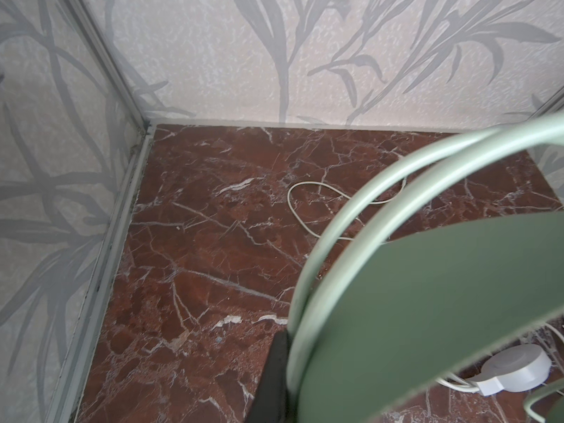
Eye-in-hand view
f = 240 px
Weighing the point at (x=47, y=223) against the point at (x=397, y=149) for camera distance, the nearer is the point at (x=47, y=223).
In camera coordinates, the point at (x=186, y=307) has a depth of 45.1 centimeters.
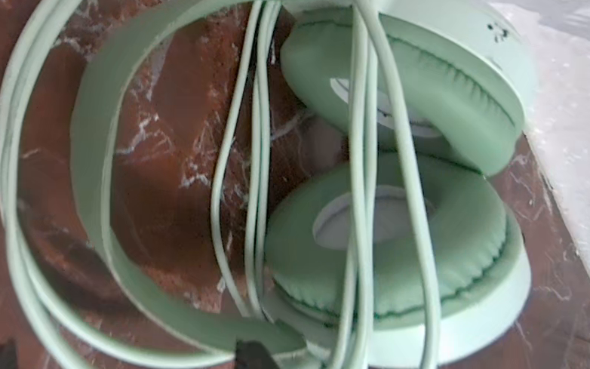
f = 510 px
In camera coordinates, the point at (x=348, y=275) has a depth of 21.3 centimeters.
